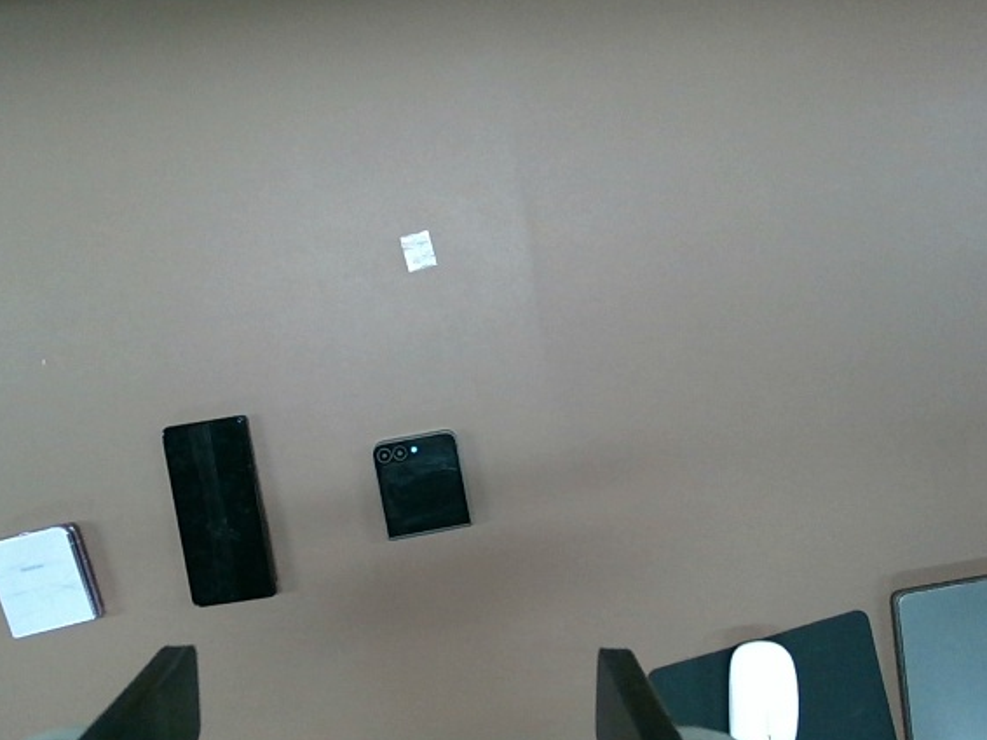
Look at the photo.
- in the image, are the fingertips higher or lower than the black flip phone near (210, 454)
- lower
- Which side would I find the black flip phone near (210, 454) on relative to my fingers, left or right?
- left
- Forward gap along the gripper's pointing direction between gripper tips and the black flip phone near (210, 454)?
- around 40.4cm
